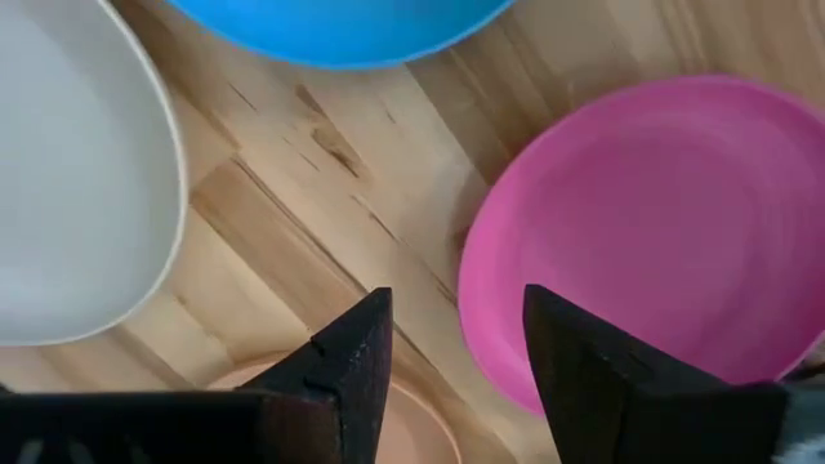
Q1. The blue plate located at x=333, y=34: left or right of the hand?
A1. left

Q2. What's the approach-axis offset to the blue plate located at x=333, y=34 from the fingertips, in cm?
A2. 9.1 cm

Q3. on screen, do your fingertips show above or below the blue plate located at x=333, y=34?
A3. below

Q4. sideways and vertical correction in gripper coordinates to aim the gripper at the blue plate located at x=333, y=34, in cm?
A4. left: 4.7 cm / up: 7.2 cm

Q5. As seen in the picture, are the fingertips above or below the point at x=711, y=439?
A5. above

